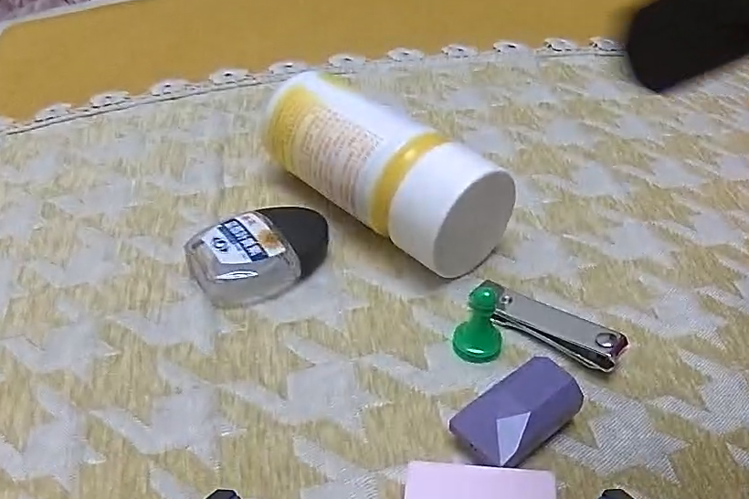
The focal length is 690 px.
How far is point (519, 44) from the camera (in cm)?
40.3
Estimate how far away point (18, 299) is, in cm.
23.2
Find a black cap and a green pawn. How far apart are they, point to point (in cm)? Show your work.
Black cap: pixel (303, 236), depth ≈ 24.6 cm
Green pawn: pixel (476, 324), depth ≈ 22.2 cm
Offset across the image ≈ 6.9 cm
Depth offset = 24.6 - 22.2 = 2.4 cm
Straight-line distance = √(offset across the image² + depth offset²) = √(6.9² + 2.4²) = 7.3 cm
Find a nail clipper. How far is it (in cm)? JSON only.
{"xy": [560, 335], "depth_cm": 22.4}
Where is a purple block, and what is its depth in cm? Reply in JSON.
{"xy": [517, 411], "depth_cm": 19.4}
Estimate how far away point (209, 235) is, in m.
0.24
